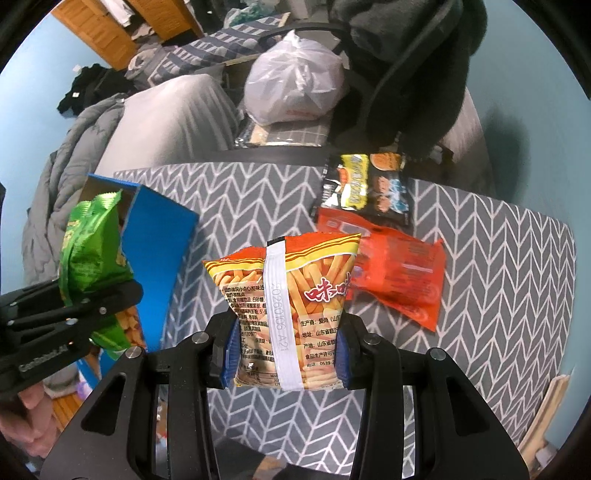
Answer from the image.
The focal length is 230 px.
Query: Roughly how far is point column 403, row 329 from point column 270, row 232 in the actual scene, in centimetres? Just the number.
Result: 18.7
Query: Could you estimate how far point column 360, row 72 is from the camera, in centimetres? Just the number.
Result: 53.0
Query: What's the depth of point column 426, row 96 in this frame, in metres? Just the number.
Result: 0.278
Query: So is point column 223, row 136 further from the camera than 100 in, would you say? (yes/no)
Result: No
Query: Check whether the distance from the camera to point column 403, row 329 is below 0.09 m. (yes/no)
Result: No
